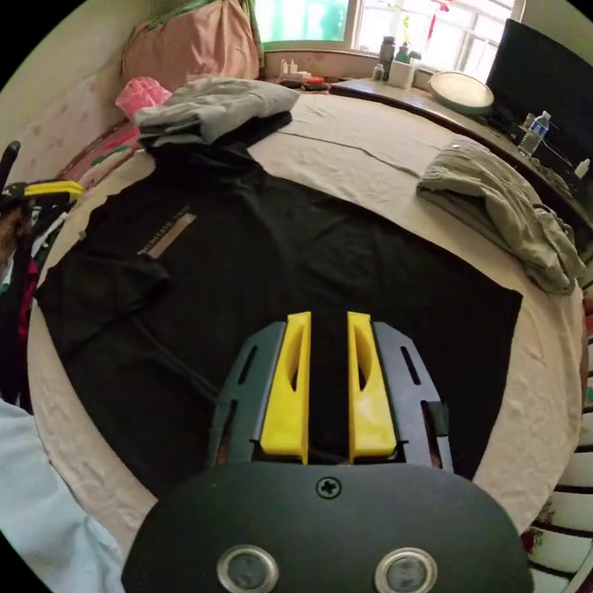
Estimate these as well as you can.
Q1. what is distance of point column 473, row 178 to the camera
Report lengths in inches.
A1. 11.6

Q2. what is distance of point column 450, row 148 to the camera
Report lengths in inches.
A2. 13.7

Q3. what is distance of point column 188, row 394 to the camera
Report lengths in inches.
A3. 8.5

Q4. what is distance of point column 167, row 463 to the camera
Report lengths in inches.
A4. 7.0

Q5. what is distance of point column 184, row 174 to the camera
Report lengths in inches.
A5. 14.7

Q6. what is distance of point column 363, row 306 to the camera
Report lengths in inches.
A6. 9.9

